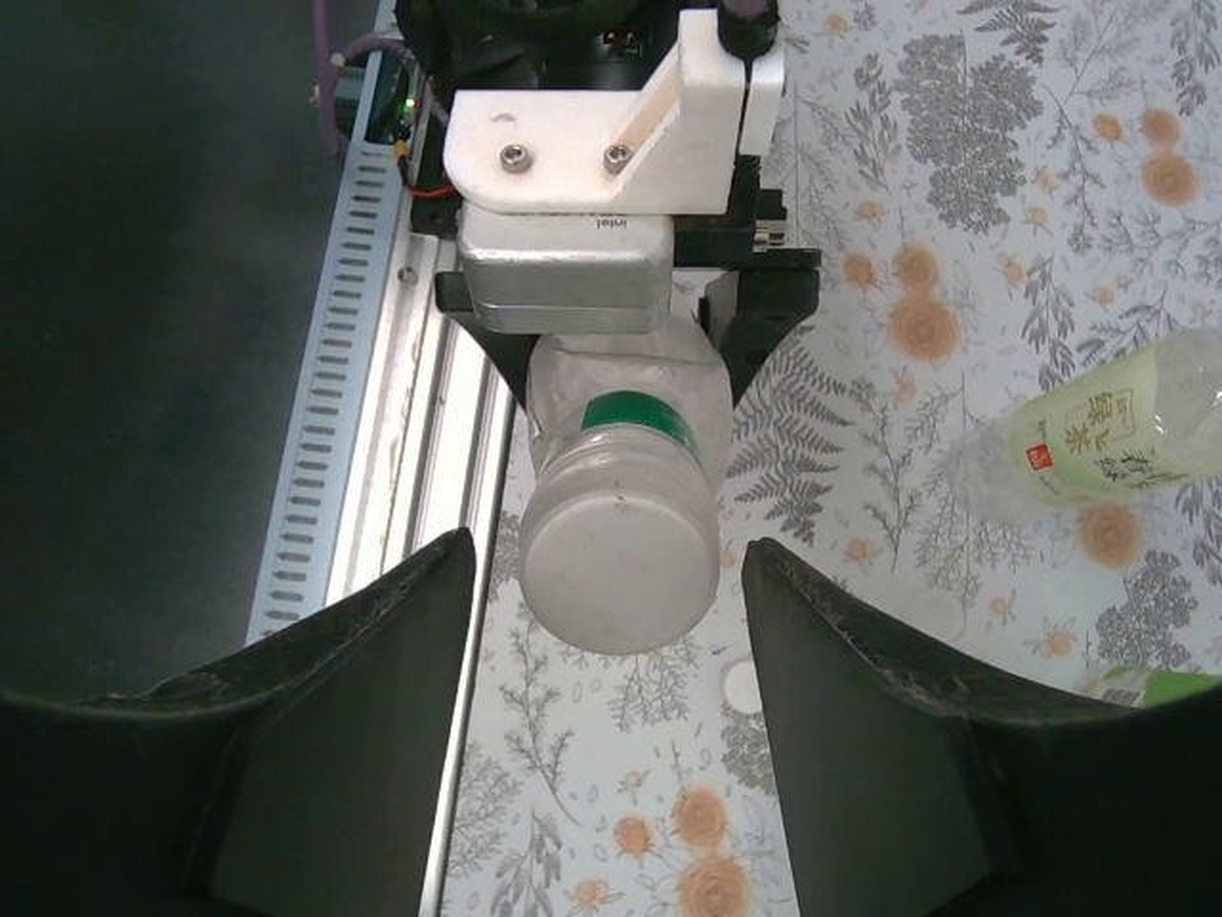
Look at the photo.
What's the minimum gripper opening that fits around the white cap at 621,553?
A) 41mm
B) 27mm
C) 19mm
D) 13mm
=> A
